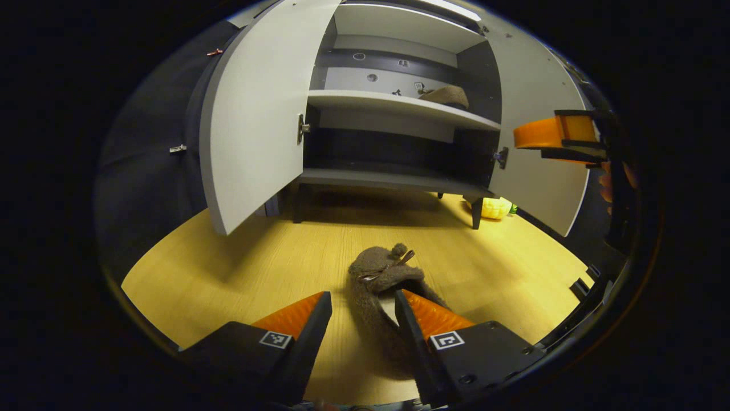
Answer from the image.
1. Point (376, 165) nearer to the lens than point (296, 326)?
No
2. What's the range from the camera to point (442, 168)? Answer in millimetres. Just the number.
618
3. Give the depth of point (286, 197) relative to the camera. Answer in millimetres. Just the number.
502
4. Checking: how far is point (349, 85) from my camera right now? Answer in millimetres. Just the number.
502
5. What distance is point (436, 289) from the camera at? Answer in millimetres. Just the number.
250
6. Estimate depth: point (325, 105). Answer in millimetres. Just the number.
421
7. Please determine how far apart point (325, 105) and point (442, 168) are. Answer in millimetres. Just the number.
469
8. Using depth, how far is point (296, 326) from point (376, 165)? Answer in millimetres. Just the number.
508
